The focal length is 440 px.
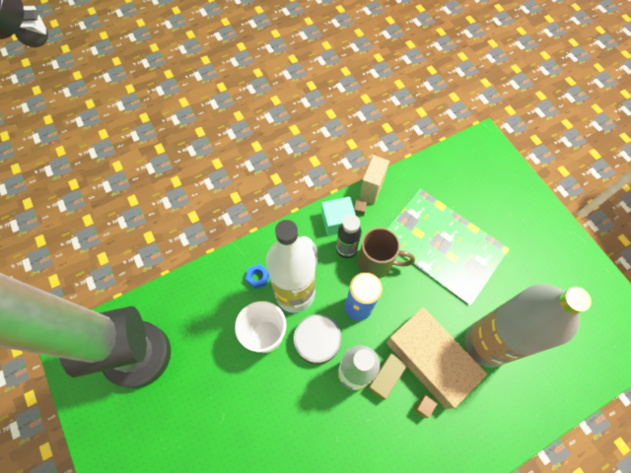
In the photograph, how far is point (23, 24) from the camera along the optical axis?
611 millimetres

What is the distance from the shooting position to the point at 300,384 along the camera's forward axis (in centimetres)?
79.5

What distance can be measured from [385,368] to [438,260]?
0.243 metres

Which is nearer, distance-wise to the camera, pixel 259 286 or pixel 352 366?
pixel 352 366

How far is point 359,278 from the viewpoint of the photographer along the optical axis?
73.4cm

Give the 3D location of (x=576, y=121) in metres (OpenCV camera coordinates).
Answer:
(1.079, -0.474, 1.805)

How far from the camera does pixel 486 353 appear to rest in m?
0.747

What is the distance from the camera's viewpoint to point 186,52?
6.356ft

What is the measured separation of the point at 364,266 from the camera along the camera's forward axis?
84.1 centimetres

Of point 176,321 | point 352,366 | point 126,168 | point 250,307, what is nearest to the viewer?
point 352,366

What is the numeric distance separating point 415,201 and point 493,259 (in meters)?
0.196

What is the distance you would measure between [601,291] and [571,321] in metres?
0.384

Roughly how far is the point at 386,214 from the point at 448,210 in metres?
0.128

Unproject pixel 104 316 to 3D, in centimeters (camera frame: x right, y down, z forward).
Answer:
(-29.6, 11.3, 63.3)

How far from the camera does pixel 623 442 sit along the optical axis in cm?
132.8

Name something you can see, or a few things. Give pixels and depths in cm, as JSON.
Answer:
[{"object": "book", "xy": [447, 245], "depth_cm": 89.2}, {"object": "can", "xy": [317, 339], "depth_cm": 79.3}, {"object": "nut", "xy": [257, 270], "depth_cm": 86.8}, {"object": "box", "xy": [374, 179], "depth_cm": 86.8}]

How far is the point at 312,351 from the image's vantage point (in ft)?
2.573

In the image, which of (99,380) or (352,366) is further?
(99,380)
